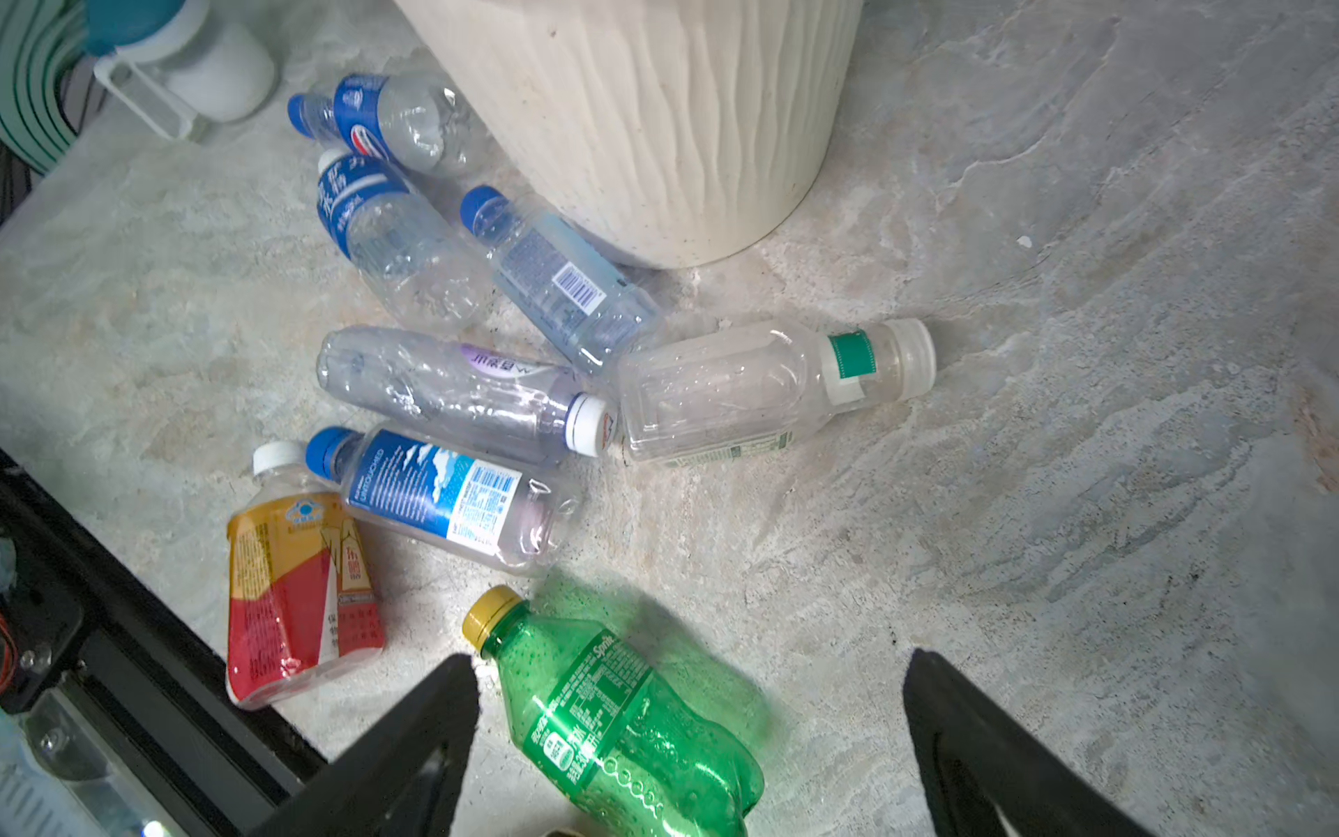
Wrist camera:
Query: the blue-capped bottle near (593, 312), width
[1] 3 centimeters
[2] 5 centimeters
Result: [2]
Query: How far is it from the green bottle near (653, 768) over to the blue-capped bottle near (593, 312)?
[1] 43 centimeters
[2] 21 centimeters
[3] 10 centimeters
[4] 89 centimeters
Result: [2]
